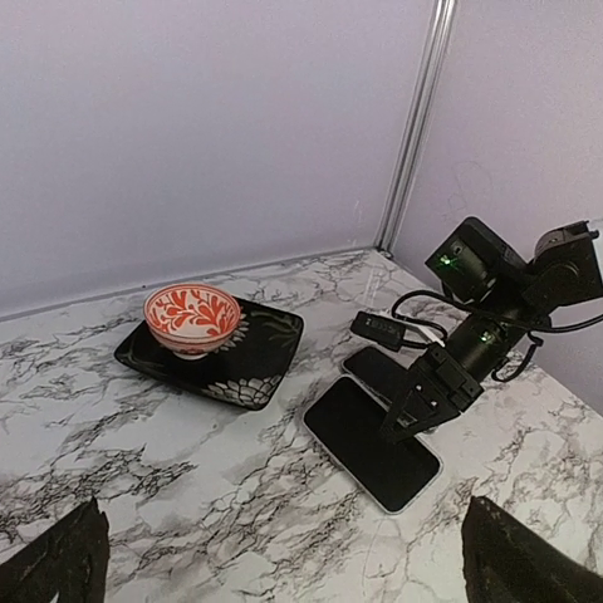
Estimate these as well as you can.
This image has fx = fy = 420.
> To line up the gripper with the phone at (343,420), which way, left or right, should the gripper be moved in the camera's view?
right
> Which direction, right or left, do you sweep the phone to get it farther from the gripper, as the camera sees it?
right
